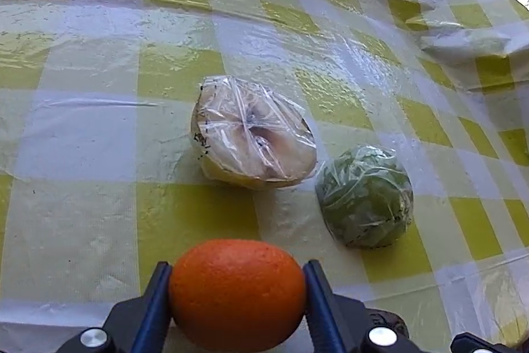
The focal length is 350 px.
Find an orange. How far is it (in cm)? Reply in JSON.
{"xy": [236, 294], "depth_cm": 9.3}
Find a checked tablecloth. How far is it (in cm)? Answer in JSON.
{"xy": [24, 127], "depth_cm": 14.7}
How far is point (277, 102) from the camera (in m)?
0.172
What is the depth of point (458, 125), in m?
0.328
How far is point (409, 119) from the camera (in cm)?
28.2
